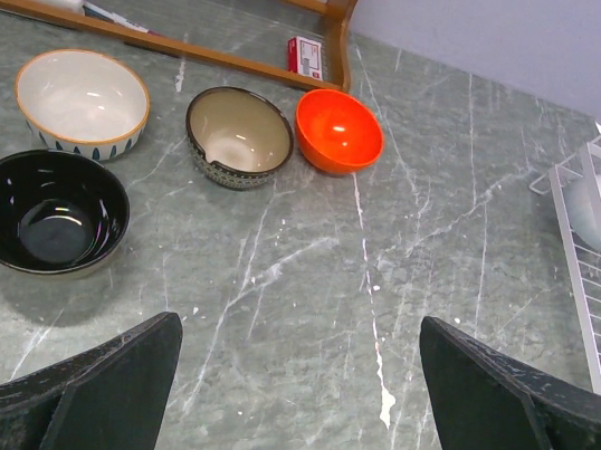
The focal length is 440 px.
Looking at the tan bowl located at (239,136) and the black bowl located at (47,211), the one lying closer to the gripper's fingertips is the black bowl.
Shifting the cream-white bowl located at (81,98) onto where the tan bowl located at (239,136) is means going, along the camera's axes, 15.0 cm right, 2.2 cm down and 5.5 cm forward.
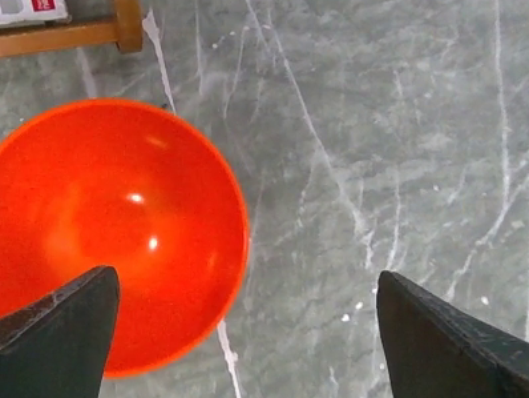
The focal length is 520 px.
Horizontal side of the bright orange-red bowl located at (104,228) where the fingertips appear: right
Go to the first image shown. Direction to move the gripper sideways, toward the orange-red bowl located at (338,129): right.
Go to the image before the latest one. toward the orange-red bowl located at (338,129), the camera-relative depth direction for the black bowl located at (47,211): farther
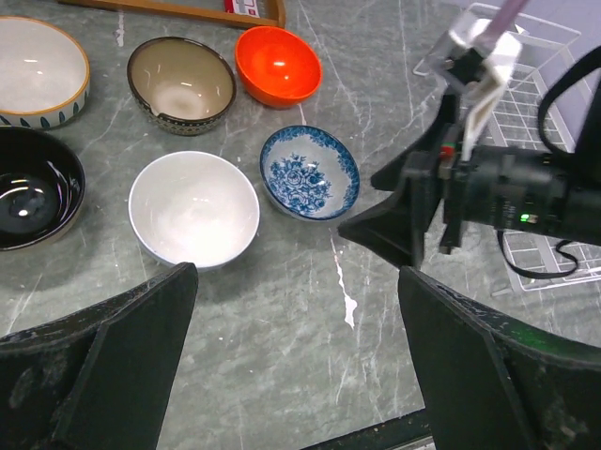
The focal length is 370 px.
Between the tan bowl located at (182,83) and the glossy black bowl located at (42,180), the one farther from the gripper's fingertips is the tan bowl.
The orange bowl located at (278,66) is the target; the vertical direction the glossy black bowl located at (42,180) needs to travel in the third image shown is up.
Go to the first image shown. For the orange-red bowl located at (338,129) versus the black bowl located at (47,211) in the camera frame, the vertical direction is up.
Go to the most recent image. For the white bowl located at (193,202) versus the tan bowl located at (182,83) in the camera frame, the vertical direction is down.
